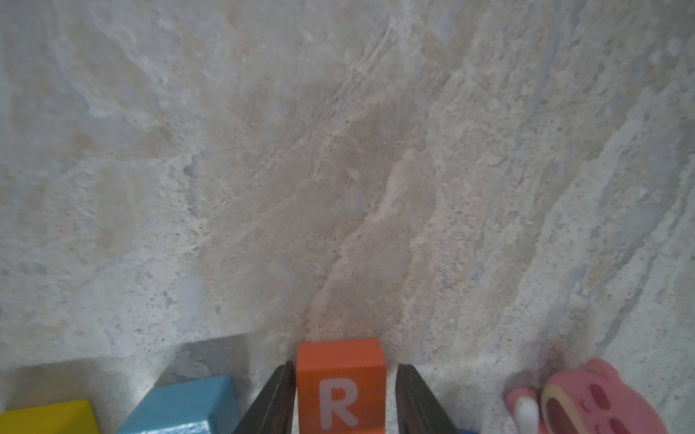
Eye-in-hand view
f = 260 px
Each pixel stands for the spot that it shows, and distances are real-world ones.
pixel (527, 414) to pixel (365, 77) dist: 14 cm
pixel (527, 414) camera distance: 10 cm
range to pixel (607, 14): 10 cm
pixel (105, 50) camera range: 8 cm
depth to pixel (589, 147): 10 cm
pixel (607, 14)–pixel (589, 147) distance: 4 cm
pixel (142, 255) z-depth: 9 cm
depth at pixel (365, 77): 9 cm
